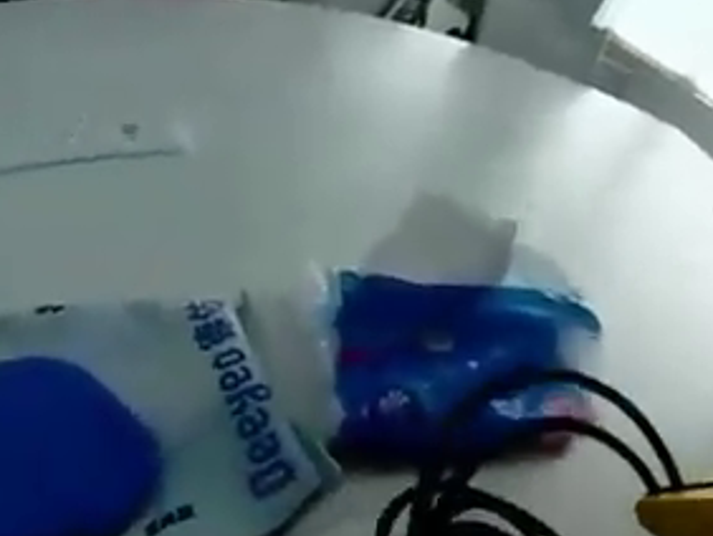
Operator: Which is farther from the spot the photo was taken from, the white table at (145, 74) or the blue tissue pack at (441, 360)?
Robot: The white table is further away.
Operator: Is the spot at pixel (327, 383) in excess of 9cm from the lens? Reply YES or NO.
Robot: YES
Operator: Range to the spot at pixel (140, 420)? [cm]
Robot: It's about 18.0cm away.
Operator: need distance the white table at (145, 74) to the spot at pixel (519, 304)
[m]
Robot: Just about 0.397m.
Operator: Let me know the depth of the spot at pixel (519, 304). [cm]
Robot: It's roughly 23.1cm from the lens.
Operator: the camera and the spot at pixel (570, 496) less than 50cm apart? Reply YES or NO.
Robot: YES
